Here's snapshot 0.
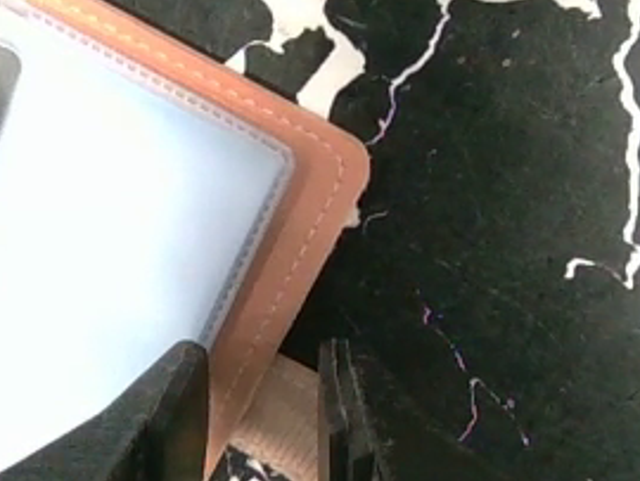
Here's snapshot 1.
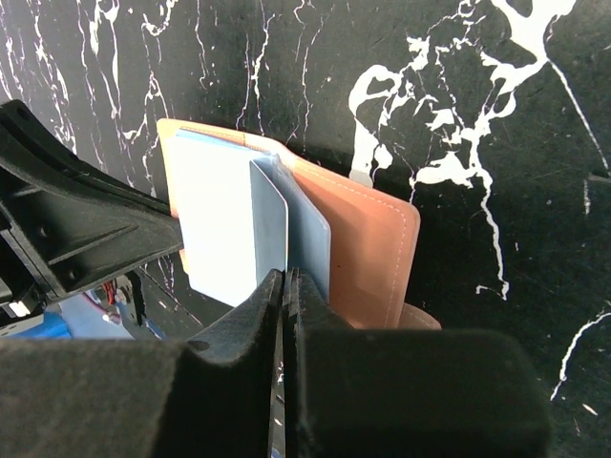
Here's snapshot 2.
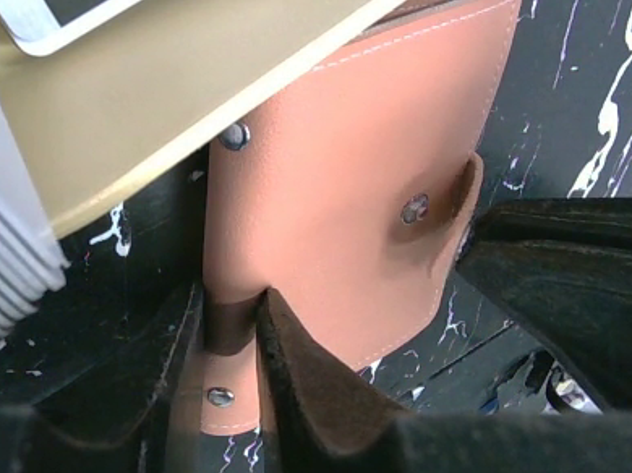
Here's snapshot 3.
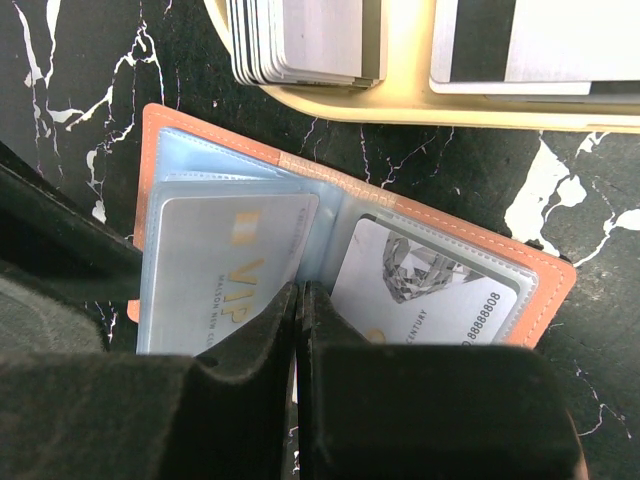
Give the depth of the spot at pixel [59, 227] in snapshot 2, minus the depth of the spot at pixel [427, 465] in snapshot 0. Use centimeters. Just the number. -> -3.1
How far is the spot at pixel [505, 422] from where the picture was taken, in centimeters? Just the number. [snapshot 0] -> 15.2
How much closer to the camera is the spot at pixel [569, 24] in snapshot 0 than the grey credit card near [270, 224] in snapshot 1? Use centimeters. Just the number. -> 3.7
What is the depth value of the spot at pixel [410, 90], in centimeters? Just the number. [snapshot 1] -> 12.2
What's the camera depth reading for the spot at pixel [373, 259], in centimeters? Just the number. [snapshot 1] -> 14.2
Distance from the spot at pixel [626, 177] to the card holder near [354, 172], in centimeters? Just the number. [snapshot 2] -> 23.2
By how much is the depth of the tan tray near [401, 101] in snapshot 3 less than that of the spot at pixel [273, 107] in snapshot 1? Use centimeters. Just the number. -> 5.2
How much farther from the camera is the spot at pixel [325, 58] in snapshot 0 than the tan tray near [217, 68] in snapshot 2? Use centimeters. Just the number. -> 6.5
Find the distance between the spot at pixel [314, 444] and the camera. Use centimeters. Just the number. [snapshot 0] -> 16.1
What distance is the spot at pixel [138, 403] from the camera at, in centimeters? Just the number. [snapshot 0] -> 11.1
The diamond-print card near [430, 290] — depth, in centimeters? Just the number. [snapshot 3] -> 12.7
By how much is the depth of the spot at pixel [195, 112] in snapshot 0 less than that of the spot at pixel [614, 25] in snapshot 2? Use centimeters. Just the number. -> 8.5
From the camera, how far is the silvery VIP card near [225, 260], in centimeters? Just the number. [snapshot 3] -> 12.9
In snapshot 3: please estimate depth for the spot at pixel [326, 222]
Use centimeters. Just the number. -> 13.6
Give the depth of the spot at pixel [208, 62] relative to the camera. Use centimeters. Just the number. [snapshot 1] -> 18.2
